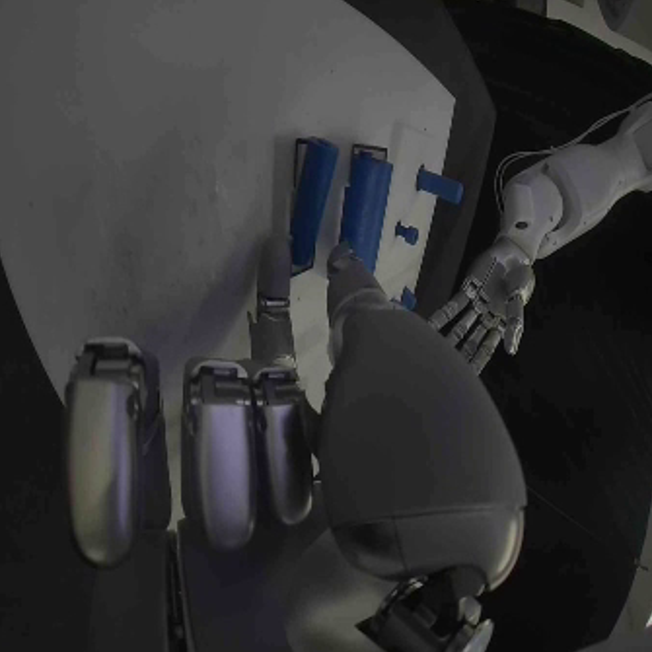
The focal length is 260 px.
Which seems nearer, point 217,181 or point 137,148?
point 137,148

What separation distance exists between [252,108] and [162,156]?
1.71 inches

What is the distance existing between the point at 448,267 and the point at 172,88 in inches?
22.40

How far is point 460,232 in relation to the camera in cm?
52.4

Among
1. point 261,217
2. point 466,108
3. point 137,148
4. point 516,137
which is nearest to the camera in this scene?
point 137,148

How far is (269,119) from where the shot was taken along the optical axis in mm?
106

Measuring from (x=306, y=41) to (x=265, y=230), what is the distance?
0.271 ft

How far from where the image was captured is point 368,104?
15.2 cm

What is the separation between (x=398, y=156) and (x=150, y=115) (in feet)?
0.592

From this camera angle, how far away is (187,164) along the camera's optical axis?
86mm

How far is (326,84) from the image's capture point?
0.121 meters

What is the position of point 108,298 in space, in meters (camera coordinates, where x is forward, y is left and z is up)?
(0.078, 0.083, 0.009)

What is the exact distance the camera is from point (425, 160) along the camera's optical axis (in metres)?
0.238

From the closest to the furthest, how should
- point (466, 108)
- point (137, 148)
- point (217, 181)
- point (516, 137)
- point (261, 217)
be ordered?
1. point (137, 148)
2. point (217, 181)
3. point (261, 217)
4. point (466, 108)
5. point (516, 137)

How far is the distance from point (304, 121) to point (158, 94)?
7.5 cm

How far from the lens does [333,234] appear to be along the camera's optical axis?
0.153m

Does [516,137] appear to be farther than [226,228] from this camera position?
Yes

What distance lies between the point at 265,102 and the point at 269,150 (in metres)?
0.019

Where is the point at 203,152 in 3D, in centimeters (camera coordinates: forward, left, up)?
(8.9, 4.8, 5.6)

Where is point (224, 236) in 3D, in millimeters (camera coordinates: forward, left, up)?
(112, 46, 33)

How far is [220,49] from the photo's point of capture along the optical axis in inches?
2.99

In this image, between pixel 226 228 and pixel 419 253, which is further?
pixel 419 253

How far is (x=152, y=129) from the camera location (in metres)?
0.070
